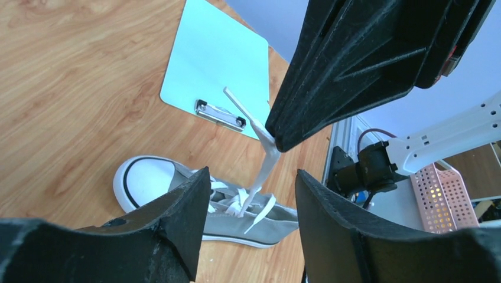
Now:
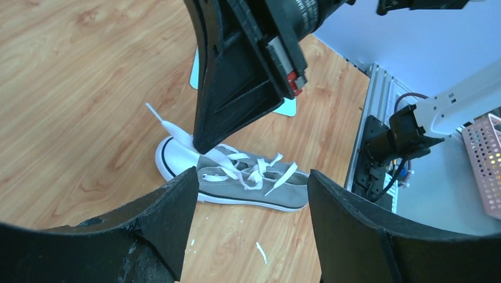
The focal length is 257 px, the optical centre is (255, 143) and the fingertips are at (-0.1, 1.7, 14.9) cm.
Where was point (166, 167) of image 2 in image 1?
[127, 194]
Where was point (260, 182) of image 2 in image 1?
[240, 215]
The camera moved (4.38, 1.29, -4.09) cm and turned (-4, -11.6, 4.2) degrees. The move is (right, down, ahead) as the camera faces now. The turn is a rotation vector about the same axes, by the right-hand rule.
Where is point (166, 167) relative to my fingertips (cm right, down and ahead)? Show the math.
Same point in image 1: (127, 194)
Lens distortion: small
With the camera's turn undone = (127, 194) rotated by (4, 11.6, -4.2) degrees = (191, 179)
Parallax in x = 191 - 166 = 25 px
Pixels from centre = 191 - 255 = -64 px
Depth = (focal length * move right - pixels from centre * move ahead) / parallax = (257 * 4.38 - (-64) * (-4.09)) / 25 = (1125.66 - 261.76) / 25 = 863.9 / 25 = 34.6 cm
Right of the camera = (x - centre x) * depth / focal length = (166 - 255) * 34.6 / 257 = -12.0 cm
Down from the camera = (y - centre y) * depth / focal length = (167 - 143) * 34.6 / 257 = 3.2 cm
Offset = (right, down, depth) - fingertips = (-12.0, 3.2, 34.6) - (-0.1, 1.7, 14.9) = (-11.9, 1.5, 19.7) cm
Between the fingers? no
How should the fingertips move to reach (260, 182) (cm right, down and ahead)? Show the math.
Same point in image 1: (240, 215)
Lens distortion: small
With the camera's turn undone = (240, 215) rotated by (4, 11.6, -4.2) degrees = (297, 196)
Parallax in x = 297 - 260 = 37 px
Pixels from centre = 297 - 255 = 42 px
Depth = (focal length * move right - pixels from centre * move ahead) / parallax = (257 * 4.38 - 42 * (-4.09)) / 37 = (1125.66 - (-171.78)) / 37 = 1297.44 / 37 = 35.1 cm
Right of the camera = (x - centre x) * depth / focal length = (260 - 255) * 35.1 / 257 = 0.7 cm
Down from the camera = (y - centre y) * depth / focal length = (182 - 143) * 35.1 / 257 = 5.3 cm
Offset = (right, down, depth) - fingertips = (0.7, 5.3, 35.1) - (-0.1, 1.7, 14.9) = (0.8, 3.6, 20.2) cm
Between the fingers? no
